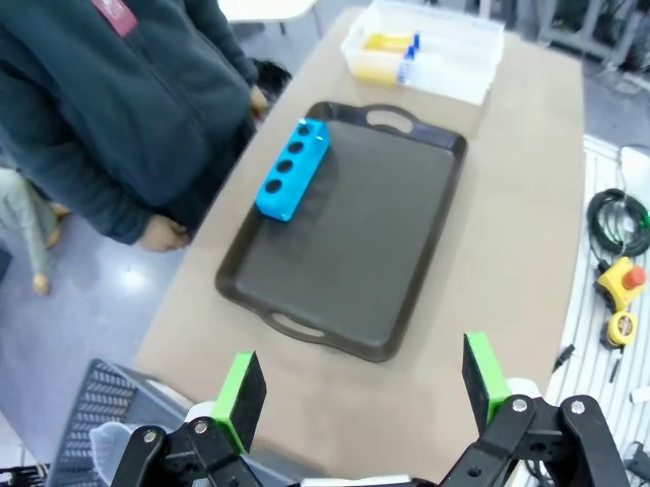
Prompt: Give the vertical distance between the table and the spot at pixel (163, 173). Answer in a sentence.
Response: It's 64 mm up.

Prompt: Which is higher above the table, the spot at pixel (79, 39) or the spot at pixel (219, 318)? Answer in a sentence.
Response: It's the spot at pixel (79, 39).

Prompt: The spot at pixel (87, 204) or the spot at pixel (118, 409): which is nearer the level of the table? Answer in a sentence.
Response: It's the spot at pixel (118, 409).

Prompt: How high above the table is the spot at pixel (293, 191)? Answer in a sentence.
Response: Its height is 36 mm.

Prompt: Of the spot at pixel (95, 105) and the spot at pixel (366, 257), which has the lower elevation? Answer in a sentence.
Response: The spot at pixel (366, 257) is lower.

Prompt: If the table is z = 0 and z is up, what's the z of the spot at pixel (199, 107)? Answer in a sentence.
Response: It's 109 mm up.

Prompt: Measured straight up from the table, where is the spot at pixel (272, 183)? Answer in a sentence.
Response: Its height is 53 mm.

